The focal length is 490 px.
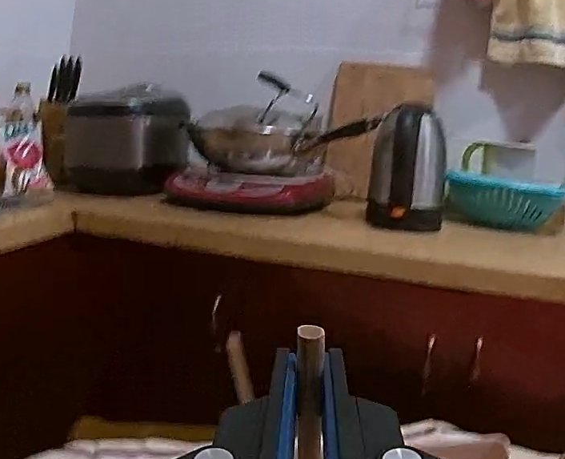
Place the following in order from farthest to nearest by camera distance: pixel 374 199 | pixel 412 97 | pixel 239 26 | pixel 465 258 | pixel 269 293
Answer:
pixel 239 26 > pixel 412 97 > pixel 374 199 > pixel 269 293 > pixel 465 258

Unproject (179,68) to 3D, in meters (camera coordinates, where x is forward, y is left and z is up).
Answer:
(1.420, 0.314, 0.486)

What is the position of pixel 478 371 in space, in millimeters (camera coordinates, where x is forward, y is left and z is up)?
(716, -310, -224)

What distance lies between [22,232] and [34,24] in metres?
0.95

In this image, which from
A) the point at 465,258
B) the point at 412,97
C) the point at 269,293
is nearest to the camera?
the point at 465,258

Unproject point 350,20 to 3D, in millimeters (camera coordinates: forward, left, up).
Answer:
(1241, -179, 564)

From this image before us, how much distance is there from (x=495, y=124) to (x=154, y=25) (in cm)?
105.5

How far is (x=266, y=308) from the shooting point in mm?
814

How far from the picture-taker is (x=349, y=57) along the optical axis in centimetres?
125.9

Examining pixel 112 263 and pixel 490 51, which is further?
pixel 490 51

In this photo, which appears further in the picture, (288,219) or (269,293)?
(288,219)

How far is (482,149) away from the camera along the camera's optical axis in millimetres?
1016

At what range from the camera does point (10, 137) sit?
1.06 meters

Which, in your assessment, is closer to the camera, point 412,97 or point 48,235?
point 48,235

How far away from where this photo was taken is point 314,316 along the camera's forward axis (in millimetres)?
787

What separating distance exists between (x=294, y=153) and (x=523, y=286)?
0.53 m

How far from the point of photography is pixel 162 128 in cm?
107.7

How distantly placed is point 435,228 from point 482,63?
546mm

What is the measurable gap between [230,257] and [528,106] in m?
0.86

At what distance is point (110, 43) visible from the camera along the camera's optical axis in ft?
4.88

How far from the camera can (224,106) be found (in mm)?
1392

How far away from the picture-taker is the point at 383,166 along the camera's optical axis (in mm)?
868

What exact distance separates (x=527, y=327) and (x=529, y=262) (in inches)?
4.22
